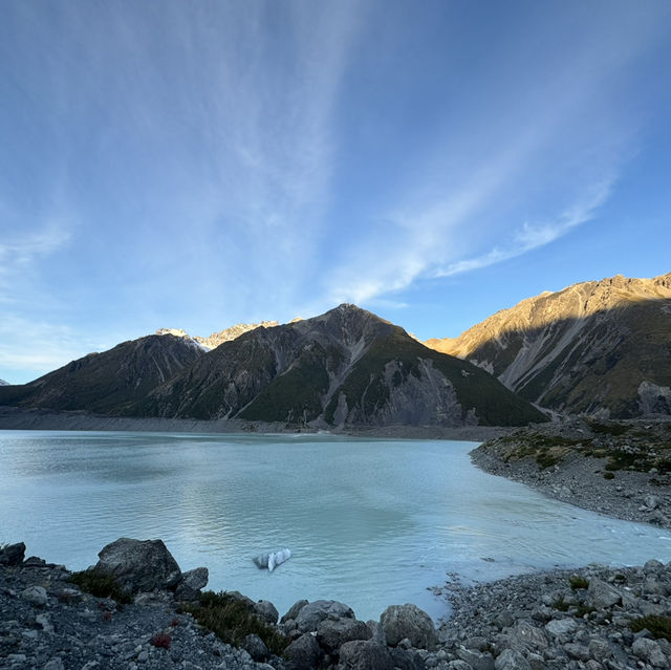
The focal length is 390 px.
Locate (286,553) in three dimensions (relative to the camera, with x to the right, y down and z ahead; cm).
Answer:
(-324, 1450, 2600)

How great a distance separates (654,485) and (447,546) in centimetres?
3106

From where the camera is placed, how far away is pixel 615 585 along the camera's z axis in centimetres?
1817

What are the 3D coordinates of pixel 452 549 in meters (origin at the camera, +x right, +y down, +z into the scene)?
(8.22, 15.12, 27.52)

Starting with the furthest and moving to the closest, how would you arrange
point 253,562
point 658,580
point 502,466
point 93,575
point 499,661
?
point 502,466, point 253,562, point 658,580, point 93,575, point 499,661

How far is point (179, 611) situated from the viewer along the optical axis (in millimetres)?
13562

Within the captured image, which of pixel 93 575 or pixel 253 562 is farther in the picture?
pixel 253 562

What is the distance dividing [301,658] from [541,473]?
58.2 meters

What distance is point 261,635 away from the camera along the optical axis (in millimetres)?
12742

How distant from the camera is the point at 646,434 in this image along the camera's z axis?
73.6 m

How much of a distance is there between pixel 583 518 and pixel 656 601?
24122mm

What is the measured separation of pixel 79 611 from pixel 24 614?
1690mm

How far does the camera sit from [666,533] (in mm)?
31734

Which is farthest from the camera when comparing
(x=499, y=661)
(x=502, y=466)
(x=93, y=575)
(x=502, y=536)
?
(x=502, y=466)

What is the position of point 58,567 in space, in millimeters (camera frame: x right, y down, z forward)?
(-10806, 9070, 15242)

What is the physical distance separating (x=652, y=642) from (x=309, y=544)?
2144cm

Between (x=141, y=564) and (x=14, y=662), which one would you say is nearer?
(x=14, y=662)

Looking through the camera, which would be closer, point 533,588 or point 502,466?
point 533,588

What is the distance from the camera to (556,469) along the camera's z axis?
57688 millimetres

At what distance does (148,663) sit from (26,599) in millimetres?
4967

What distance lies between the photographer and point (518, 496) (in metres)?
47.1

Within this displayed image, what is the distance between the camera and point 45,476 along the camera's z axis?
60.9 meters

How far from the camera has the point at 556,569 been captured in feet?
76.9
